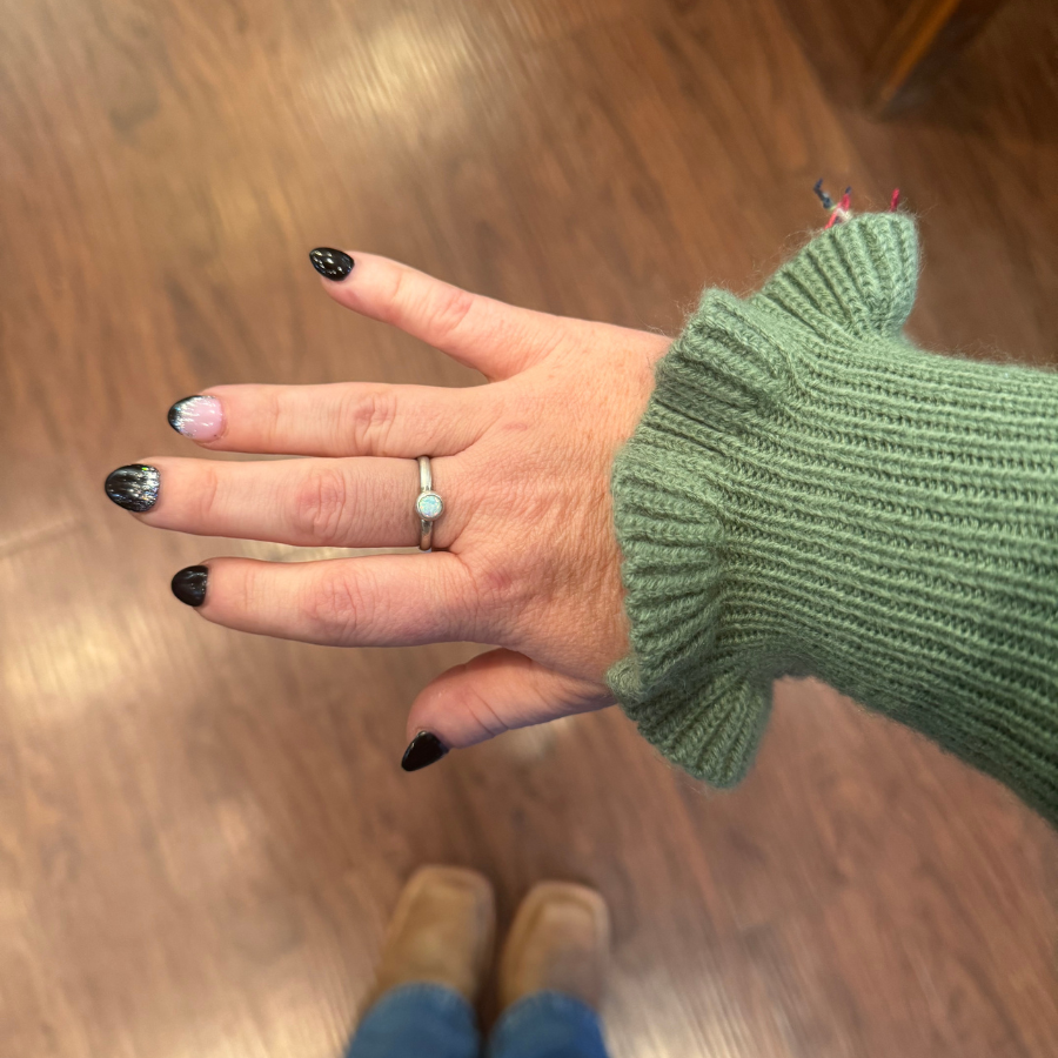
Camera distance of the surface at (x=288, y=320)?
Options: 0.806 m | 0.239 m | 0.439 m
0.806 m
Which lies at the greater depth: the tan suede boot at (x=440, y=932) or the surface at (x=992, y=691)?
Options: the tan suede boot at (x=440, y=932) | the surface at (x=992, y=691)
the tan suede boot at (x=440, y=932)
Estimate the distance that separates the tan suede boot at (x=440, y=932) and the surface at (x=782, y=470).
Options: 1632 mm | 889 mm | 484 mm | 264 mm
484 mm
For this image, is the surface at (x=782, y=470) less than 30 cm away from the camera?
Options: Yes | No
No
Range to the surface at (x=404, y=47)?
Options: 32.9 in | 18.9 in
32.9 in
